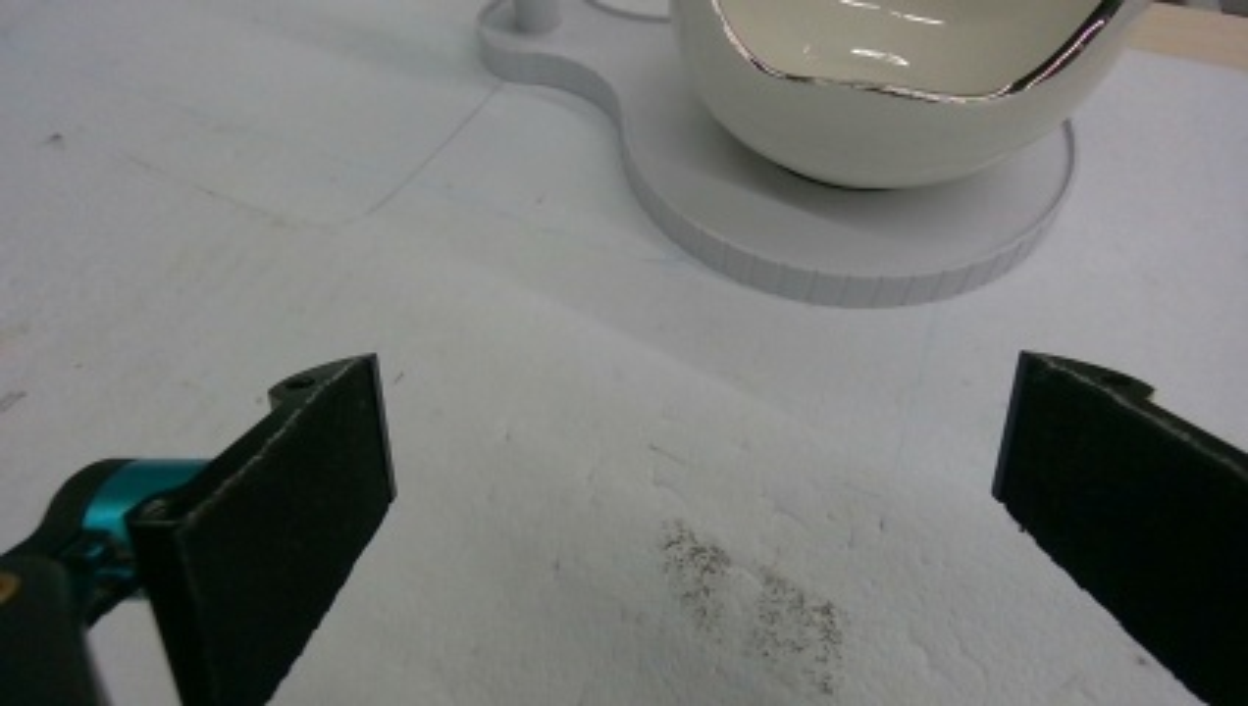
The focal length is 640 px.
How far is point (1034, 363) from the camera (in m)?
0.088
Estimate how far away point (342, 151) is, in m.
0.268
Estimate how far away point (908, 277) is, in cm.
20.5
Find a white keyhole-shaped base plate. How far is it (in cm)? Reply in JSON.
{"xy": [834, 245], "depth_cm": 21.2}
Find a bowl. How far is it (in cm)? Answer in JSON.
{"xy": [887, 95], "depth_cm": 16.2}
